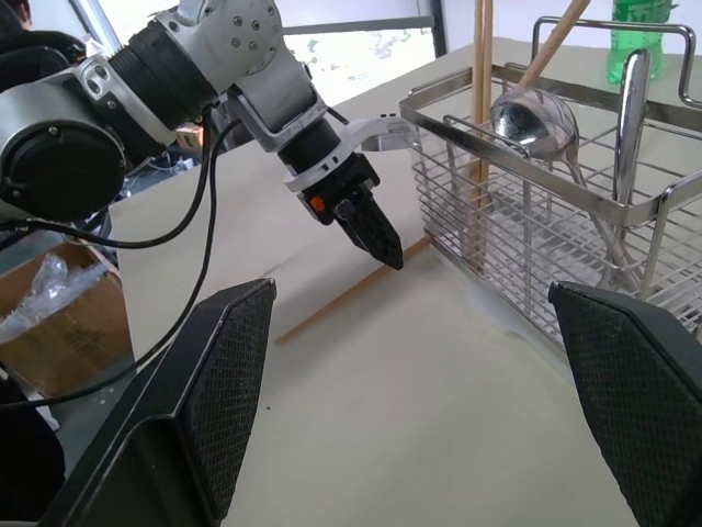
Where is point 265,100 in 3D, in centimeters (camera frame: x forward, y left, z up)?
(29.5, 5.4, 11.2)

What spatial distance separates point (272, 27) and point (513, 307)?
252 millimetres

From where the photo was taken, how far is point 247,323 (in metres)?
0.082

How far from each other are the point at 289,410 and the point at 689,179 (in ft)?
0.856

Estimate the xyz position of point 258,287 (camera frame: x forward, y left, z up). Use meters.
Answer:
(0.091, 0.018, -0.005)

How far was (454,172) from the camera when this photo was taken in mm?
299

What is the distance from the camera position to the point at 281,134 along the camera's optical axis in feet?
1.008

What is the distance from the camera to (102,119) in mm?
257

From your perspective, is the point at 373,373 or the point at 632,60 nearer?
the point at 632,60

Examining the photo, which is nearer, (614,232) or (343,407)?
(614,232)

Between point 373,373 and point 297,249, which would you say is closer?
point 373,373

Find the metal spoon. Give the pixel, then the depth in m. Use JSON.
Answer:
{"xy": [525, 118], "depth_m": 0.240}

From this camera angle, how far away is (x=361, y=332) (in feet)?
1.132

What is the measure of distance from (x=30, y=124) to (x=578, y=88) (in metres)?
0.305

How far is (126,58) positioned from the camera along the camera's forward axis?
253mm

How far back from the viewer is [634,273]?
0.762 ft

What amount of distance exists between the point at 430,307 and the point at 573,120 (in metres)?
0.169

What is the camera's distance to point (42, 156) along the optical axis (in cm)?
22.9
